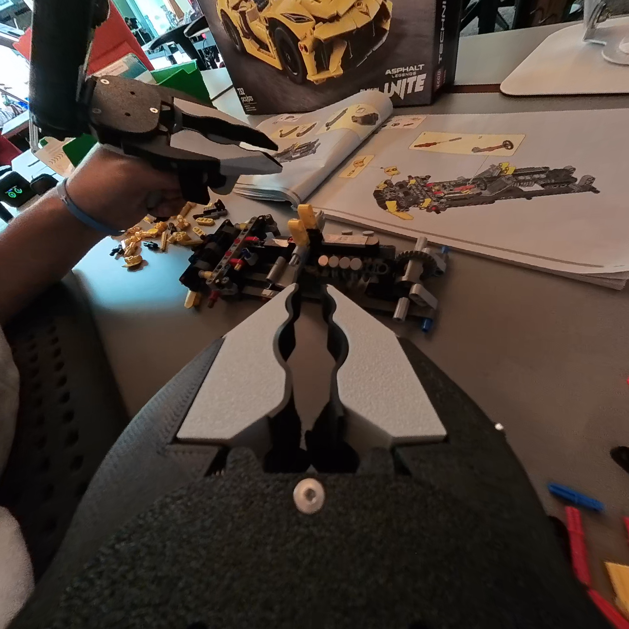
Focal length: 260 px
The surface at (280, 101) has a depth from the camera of 46 centimetres.
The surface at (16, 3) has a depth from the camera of 344 centimetres.
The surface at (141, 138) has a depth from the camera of 22 centimetres.
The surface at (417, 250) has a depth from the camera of 19 centimetres.
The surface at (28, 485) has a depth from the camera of 18 centimetres.
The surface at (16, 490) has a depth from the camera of 18 centimetres.
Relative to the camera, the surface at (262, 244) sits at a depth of 22 centimetres.
